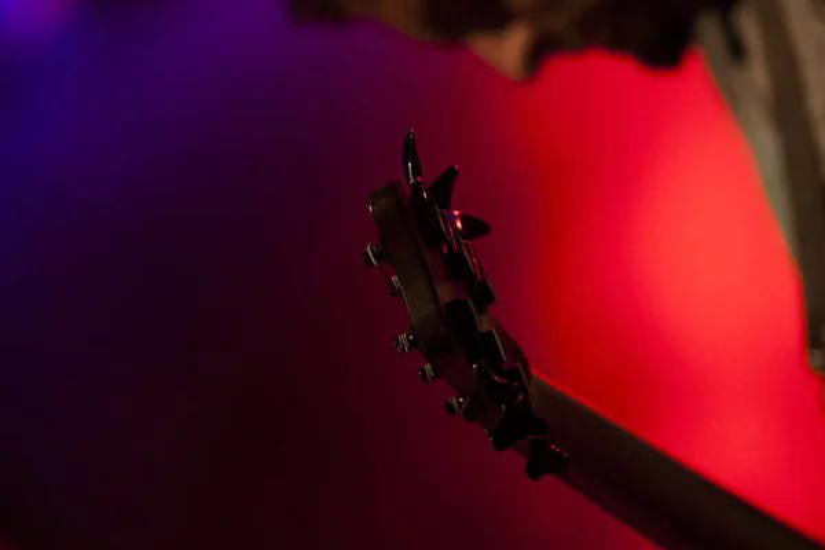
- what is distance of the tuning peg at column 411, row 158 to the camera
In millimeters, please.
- 511mm
